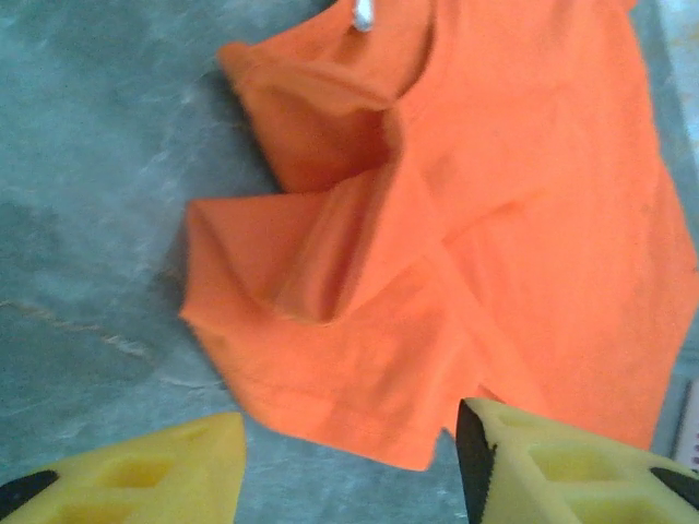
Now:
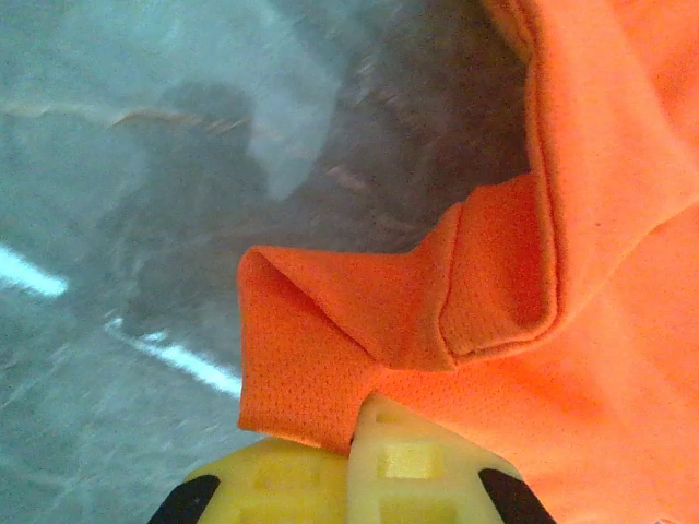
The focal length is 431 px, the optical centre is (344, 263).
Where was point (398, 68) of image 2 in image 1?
[173, 245]
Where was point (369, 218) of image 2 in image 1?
[151, 381]
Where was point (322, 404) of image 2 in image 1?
moved
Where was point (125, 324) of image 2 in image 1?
out of view
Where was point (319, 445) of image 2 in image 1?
moved
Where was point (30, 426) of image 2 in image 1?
out of view
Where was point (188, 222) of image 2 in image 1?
out of view
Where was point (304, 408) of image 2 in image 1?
moved
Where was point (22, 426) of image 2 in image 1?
out of view
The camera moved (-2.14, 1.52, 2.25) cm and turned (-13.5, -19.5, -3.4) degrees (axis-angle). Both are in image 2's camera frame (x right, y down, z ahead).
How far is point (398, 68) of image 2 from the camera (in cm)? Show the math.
In image 1: (173, 245)
Lens distortion: small
Without the rotation = (173, 245) rotated by (13.5, 19.5, 3.4) degrees = (329, 139)
Disparity in y = 139 - 68 = 71 px
Pixels from centre = 139 - 263 = -124 px
Depth = (focal length × move down - pixels from centre × move ahead) / disparity = (431 × 1.52 - (-124) × 2.25) / 71 = (655.12 - (-279)) / 71 = 934.12 / 71 = 13.2 cm
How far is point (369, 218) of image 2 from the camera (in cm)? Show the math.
In image 1: (151, 381)
Lens distortion: small
Without the rotation = (151, 381) rotated by (13.5, 19.5, 3.4) degrees = (310, 264)
Disparity in x = 310 - 369 = -59 px
Pixels from centre = 310 - 344 = -34 px
Depth = (focal length × move right - pixels from centre × move ahead) / disparity = (431 × (-2.14) - (-34) × 2.25) / (-59) = (-922.34 - (-76.5)) / (-59) = -845.84 / (-59) = 14.3 cm
